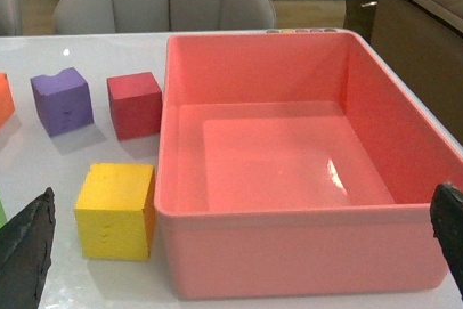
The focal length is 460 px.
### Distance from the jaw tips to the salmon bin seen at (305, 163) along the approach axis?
340 mm

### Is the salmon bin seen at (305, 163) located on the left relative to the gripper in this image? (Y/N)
N

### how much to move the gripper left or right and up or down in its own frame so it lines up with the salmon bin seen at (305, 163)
126 mm to the right, 258 mm down

